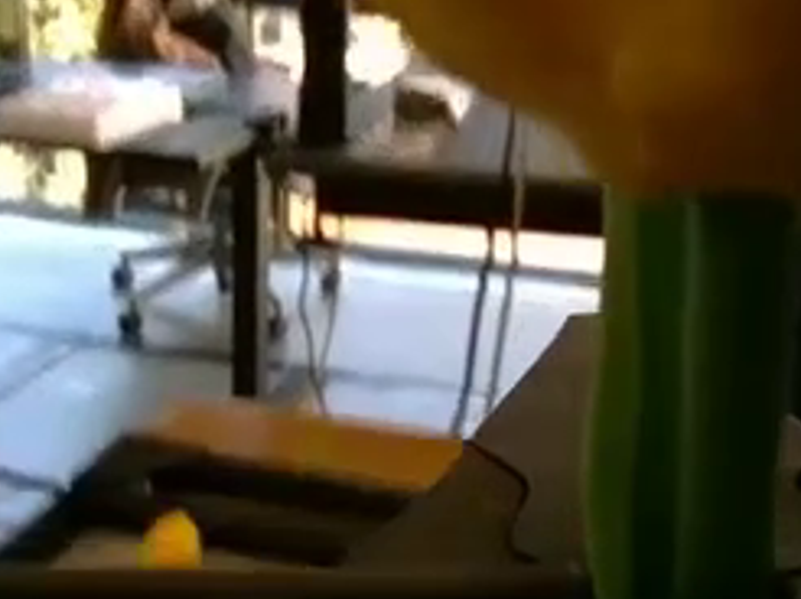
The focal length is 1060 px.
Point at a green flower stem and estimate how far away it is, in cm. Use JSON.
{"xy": [678, 323], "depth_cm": 6.2}
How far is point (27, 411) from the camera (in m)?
2.357
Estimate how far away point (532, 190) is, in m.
0.926
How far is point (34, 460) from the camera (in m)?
2.176
